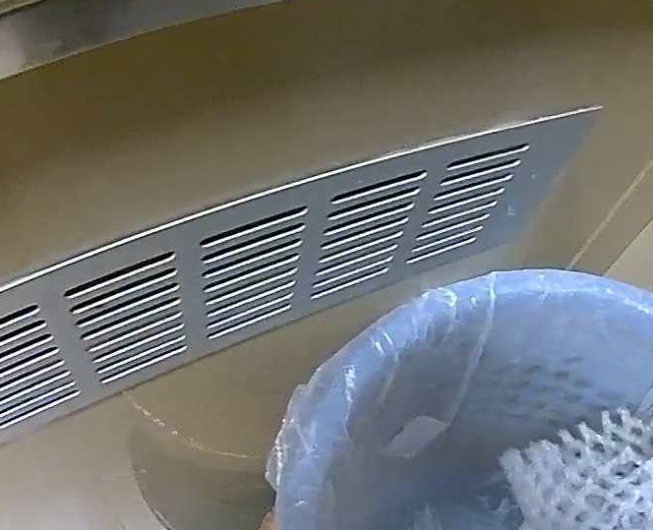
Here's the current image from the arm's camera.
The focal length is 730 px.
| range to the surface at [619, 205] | 0.305 m. |
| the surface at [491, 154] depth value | 0.216 m. |
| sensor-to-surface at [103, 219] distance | 0.164 m. |
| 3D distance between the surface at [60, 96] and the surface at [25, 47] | 0.016 m. |
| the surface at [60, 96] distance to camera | 0.127 m. |
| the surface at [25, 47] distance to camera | 0.112 m. |
